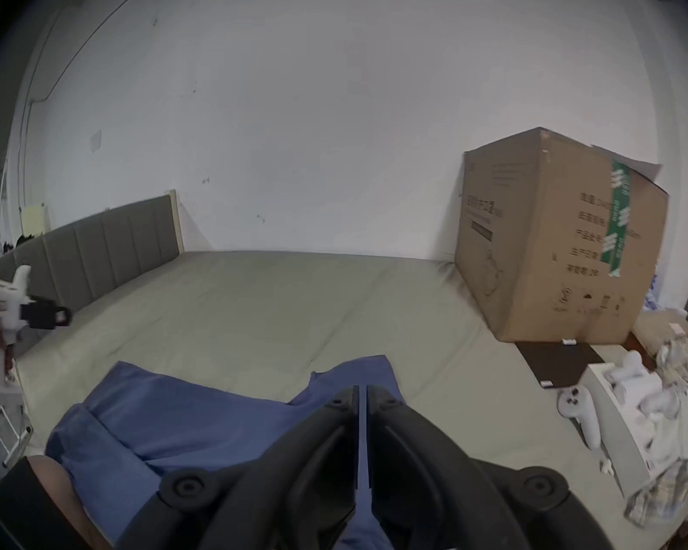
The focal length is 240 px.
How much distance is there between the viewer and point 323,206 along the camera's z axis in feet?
3.518

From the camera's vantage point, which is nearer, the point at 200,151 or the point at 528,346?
the point at 528,346

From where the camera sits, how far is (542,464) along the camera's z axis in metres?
0.203

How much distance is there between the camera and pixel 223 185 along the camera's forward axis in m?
1.114

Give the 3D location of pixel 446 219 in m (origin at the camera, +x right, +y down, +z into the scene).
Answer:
(0.443, -0.248, 0.994)

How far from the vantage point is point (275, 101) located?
924 millimetres

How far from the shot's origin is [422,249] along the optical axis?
1.060 metres

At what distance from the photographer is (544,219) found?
1.260 feet

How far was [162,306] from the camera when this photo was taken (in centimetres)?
66.7

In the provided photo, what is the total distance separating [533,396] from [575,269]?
310 mm

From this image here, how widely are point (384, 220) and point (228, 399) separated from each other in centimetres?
90.8

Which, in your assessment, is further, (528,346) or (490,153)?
(490,153)

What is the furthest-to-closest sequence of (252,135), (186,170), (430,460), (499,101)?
(186,170), (252,135), (499,101), (430,460)

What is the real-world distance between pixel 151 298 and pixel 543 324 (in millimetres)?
1220

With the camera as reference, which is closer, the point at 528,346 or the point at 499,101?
the point at 528,346

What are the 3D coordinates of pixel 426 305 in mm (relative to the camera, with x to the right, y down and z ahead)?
(237, 86, 675)

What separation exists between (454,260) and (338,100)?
88.0cm

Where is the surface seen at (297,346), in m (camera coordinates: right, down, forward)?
(-0.101, 0.152, 0.509)

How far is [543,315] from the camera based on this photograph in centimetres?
45.4

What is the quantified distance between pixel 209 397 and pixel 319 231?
2.880 ft

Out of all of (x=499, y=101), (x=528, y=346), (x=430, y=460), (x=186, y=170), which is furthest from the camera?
(x=186, y=170)

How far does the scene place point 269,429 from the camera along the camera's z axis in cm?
29.7

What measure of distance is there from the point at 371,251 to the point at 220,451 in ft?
3.178
